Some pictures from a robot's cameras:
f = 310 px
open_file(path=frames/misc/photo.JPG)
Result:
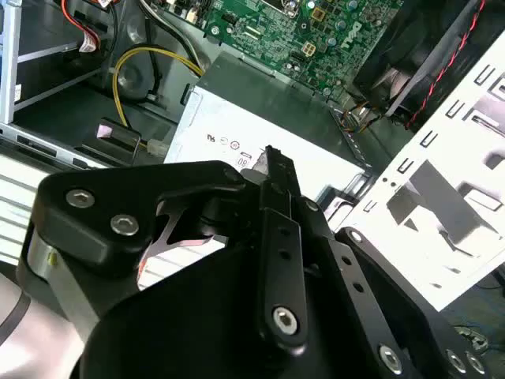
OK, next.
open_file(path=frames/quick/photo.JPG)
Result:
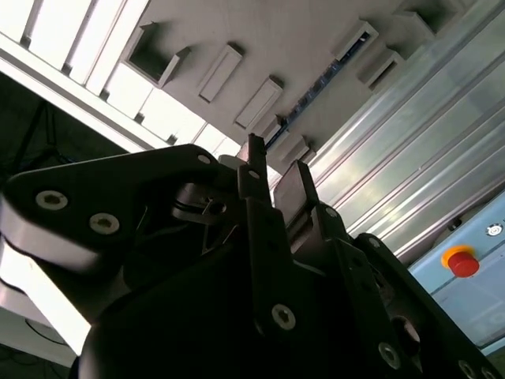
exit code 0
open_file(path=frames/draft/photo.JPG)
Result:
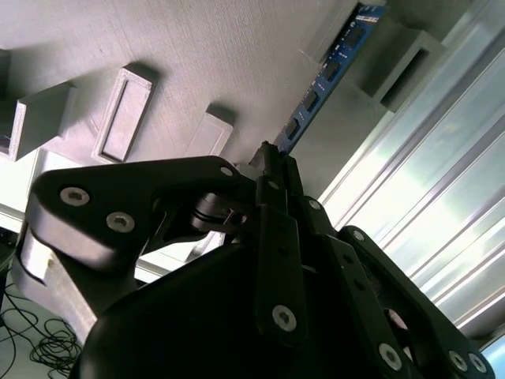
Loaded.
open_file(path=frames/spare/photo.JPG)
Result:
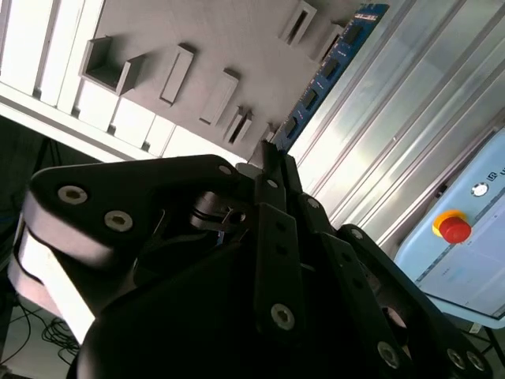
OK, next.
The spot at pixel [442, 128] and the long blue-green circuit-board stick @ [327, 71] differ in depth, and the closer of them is the long blue-green circuit-board stick @ [327, 71].
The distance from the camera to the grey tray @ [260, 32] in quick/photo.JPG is 27.3 cm.
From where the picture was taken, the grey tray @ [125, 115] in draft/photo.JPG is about 17.0 cm away.
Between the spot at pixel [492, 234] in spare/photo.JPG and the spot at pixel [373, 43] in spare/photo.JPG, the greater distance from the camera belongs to the spot at pixel [492, 234] in spare/photo.JPG.
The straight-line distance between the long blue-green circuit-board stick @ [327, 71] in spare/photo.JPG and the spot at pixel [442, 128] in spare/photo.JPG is 24.7 cm.
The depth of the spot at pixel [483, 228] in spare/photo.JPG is 36.4 cm.
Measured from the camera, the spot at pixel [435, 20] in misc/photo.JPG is 20.2 cm away.
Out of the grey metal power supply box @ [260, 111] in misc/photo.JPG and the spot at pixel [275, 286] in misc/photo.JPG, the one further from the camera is the grey metal power supply box @ [260, 111] in misc/photo.JPG.
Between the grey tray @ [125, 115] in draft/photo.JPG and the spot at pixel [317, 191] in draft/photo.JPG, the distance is 12.5 cm.
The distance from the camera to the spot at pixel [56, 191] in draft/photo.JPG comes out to 7.1 cm.
